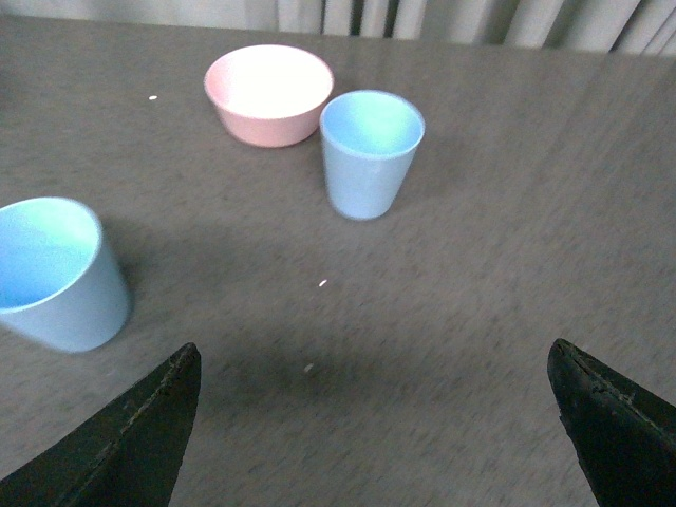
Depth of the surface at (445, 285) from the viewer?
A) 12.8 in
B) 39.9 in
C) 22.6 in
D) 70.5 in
A
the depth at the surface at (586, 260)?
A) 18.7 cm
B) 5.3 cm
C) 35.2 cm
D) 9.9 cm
C
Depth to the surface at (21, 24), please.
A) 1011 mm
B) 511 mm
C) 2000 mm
B
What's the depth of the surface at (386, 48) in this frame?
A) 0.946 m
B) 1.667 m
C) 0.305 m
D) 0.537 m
D
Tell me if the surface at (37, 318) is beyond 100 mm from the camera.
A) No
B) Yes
B
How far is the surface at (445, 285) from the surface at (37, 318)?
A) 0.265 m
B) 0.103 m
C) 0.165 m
A
